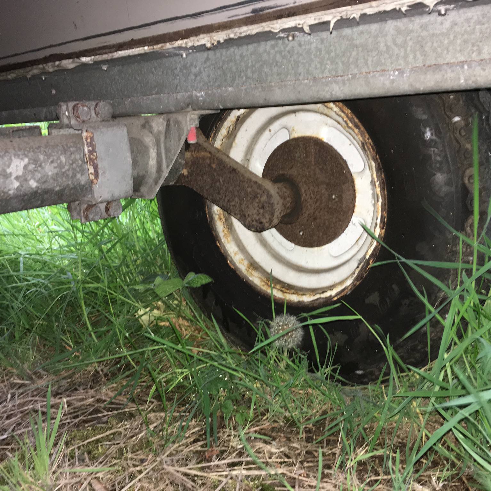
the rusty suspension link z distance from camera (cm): 100.2
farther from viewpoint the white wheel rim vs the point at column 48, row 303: point at column 48, row 303
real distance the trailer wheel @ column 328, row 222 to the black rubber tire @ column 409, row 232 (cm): 14.9
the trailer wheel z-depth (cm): 105.4
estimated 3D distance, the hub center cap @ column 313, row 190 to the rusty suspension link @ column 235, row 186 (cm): 12.3
